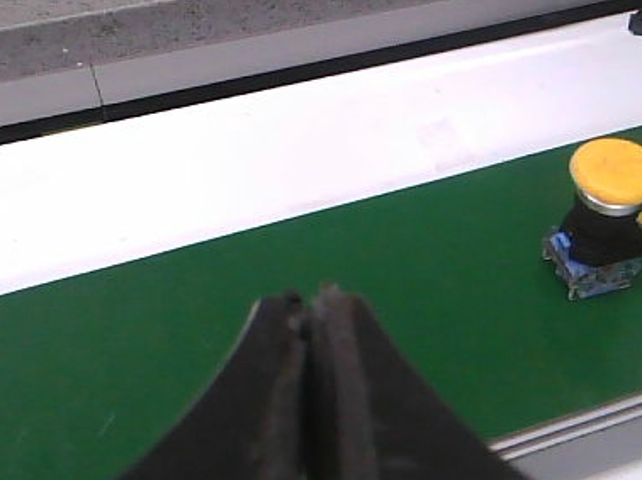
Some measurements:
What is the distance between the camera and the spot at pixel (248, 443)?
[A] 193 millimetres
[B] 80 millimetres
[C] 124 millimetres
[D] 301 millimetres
[B] 80 millimetres

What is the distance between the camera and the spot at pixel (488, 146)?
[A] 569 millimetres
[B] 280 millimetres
[A] 569 millimetres

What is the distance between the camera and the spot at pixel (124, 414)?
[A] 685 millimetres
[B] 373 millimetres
[B] 373 millimetres

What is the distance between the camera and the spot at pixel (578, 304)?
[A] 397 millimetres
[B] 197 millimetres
[A] 397 millimetres

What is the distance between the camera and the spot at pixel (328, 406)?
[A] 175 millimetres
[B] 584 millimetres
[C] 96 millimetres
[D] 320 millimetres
[C] 96 millimetres

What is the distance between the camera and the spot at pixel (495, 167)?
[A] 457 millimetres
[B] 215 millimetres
[A] 457 millimetres

